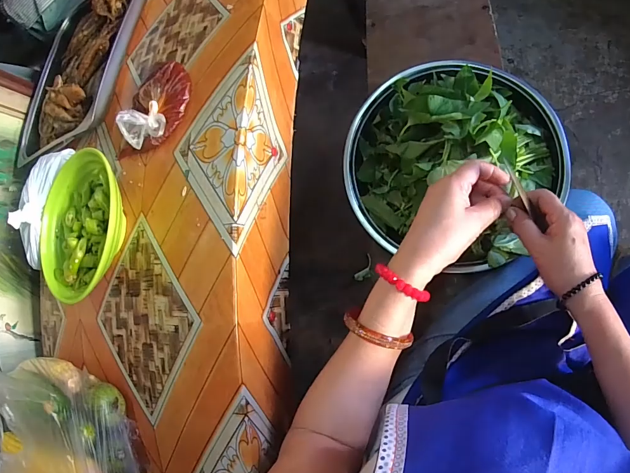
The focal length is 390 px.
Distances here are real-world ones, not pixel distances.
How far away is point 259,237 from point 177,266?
0.094 m

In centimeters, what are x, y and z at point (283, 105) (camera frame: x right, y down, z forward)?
(-4.5, -16.1, 46.4)

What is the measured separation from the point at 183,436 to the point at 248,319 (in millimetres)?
157

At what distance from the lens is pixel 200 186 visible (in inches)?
15.62

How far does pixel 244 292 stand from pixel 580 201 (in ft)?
1.443

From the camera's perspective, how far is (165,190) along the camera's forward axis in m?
0.417

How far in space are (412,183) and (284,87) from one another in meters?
0.204

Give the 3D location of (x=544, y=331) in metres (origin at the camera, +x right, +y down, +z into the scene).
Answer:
(0.250, 0.100, 0.365)

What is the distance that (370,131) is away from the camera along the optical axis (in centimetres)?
53.9

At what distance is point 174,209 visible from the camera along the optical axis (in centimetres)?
40.8

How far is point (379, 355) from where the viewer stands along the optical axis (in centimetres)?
34.7

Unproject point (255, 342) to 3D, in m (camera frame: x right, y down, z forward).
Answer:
(-0.063, 0.105, 0.389)

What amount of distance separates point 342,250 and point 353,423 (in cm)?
79.3

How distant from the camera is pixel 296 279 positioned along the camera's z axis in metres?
1.125

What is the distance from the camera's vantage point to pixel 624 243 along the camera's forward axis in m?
0.778

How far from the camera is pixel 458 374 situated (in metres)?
0.366

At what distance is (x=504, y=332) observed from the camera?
1.254 ft
